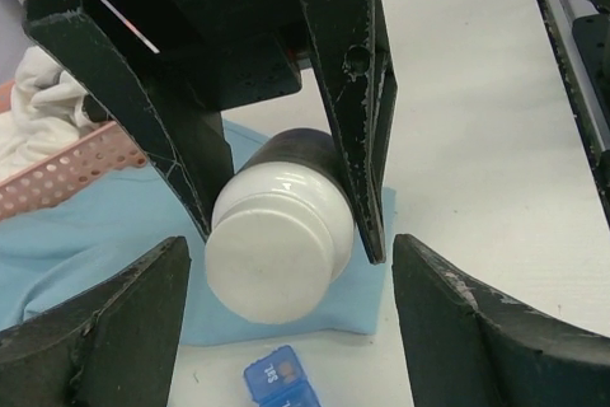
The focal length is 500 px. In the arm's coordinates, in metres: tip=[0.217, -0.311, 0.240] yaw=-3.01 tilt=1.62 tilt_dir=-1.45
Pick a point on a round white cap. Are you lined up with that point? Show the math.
Round white cap: pixel (270, 248)
Spot straight below the gripper: (288, 245)
Gap right in the image ≈ -0.004 m
Gap up in the image ≈ -0.003 m
Image right, in the arm's axes = (cos(yaw), sin(yaw)) = (cos(-3.01), sin(-3.01)) = (-0.991, -0.131)
Image up, in the arm's axes = (-sin(yaw), cos(yaw)) = (0.131, -0.991)
Move = gap right * image right + gap up * image up = -0.004 * (-0.991, -0.131) + (-0.003) * (0.131, -0.991) = (0.004, 0.003) m
Goal = tip + move = (0.217, -0.311) + (0.004, 0.003) = (0.221, -0.308) m
Length of the move = sqrt(0.004^2 + 0.003^2) = 0.005 m
Lined up (within 0.02 m)? 0.005 < 0.02, so yes
